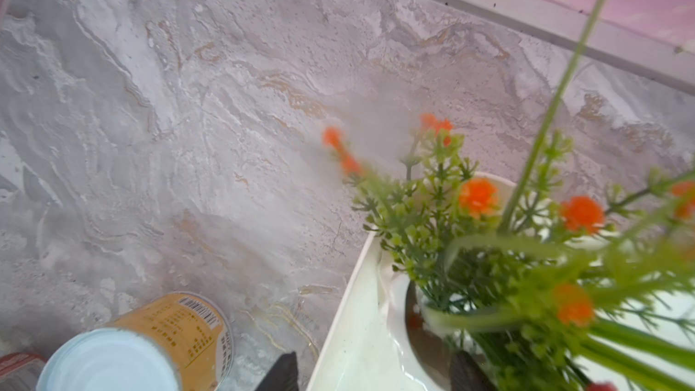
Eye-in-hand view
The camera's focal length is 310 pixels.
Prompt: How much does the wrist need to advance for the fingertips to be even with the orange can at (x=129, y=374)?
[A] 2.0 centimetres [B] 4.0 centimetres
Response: B

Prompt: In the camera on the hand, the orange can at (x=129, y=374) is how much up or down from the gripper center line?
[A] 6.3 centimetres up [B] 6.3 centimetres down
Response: B

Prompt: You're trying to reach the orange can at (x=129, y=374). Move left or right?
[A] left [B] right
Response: A

